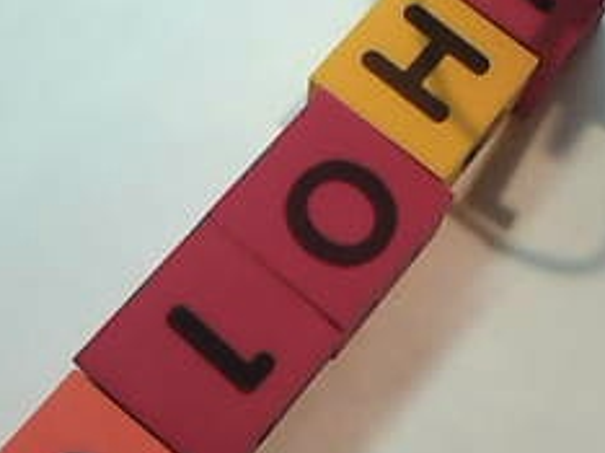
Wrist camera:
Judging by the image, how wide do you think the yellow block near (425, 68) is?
My estimate is 5.2 cm.

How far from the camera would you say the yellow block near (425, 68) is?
Around 35.2 cm.

